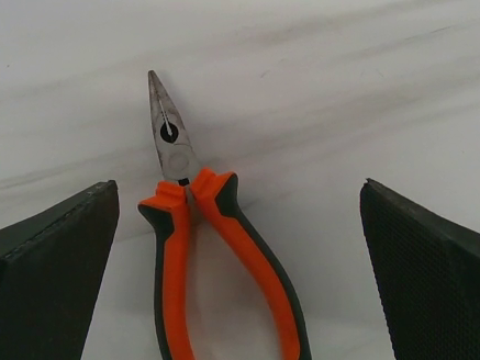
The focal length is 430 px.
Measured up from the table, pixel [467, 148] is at 0 in.
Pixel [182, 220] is 1 in above the table.
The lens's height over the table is 8 in.
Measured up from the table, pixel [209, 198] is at 1 in.
